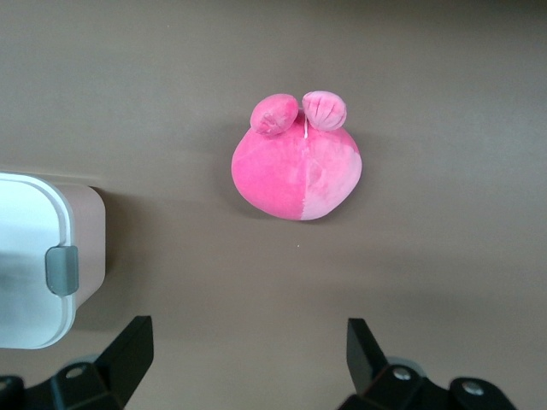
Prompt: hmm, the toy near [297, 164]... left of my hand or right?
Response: Right for the toy near [297, 164].

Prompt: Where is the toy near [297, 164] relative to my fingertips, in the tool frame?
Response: In the end effector's own frame, reaching the toy near [297, 164] takes a move of 40 mm right, 83 mm up and 267 mm forward.

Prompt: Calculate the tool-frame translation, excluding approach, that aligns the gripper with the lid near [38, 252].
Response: The alignment correction needed for the lid near [38, 252] in the gripper frame is 291 mm left and 29 mm down.

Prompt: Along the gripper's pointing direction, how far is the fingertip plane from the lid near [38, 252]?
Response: It's 258 mm.

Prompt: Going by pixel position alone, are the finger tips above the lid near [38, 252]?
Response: No.

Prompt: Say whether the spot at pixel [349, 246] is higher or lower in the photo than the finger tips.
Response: The spot at pixel [349, 246] is higher in the photo.

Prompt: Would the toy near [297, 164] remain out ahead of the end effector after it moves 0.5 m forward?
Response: no

